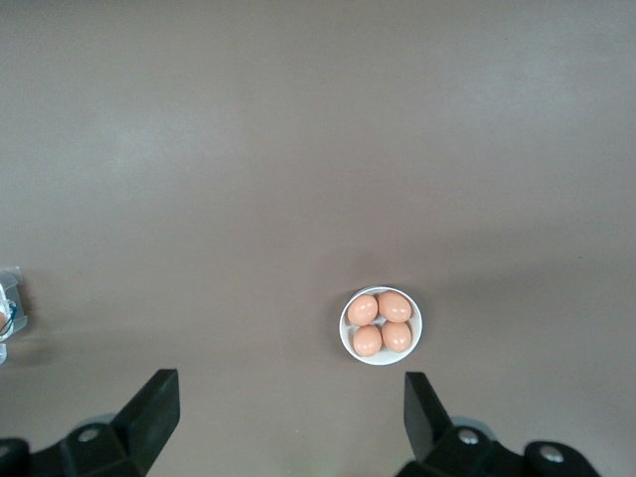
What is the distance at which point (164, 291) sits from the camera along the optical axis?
58.5cm

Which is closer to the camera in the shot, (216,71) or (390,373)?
(216,71)

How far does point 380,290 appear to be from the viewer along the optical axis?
0.57 meters

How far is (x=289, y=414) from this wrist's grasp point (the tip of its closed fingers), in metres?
0.51

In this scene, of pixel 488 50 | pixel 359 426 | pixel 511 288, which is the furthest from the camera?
pixel 359 426

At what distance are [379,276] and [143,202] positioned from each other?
1.198 feet

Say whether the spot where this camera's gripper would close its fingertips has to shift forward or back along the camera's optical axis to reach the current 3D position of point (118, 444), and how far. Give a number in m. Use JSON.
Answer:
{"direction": "back", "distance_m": 0.056}

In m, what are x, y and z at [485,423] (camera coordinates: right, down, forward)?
(0.272, 0.303, 0.629)

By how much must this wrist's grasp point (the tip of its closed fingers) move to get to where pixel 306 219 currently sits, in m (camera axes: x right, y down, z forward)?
(-0.009, -0.090, 0.402)

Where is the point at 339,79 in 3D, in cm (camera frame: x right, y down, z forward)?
(2.6, -22.3, 53.1)

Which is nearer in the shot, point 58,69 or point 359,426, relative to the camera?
point 58,69

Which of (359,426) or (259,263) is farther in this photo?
(359,426)

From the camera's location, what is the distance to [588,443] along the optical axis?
0.64 metres

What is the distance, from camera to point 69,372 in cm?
60.6

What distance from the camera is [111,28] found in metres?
0.52

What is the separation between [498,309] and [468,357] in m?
0.09

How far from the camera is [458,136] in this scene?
21.47 inches

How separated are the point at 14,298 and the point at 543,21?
0.86 meters

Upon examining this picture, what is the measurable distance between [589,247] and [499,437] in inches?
13.41

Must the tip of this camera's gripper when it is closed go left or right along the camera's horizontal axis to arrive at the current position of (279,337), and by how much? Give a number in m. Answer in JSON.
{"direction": "left", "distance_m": 0.053}

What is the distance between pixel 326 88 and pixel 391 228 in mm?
218

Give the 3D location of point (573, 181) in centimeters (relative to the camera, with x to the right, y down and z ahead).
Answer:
(37.1, -8.6, 55.8)

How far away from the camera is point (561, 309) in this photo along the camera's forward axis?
593mm

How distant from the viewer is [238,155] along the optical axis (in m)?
0.55

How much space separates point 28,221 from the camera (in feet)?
1.85

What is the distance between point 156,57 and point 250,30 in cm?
13.5

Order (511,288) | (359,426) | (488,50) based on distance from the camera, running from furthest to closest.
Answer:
(359,426), (511,288), (488,50)
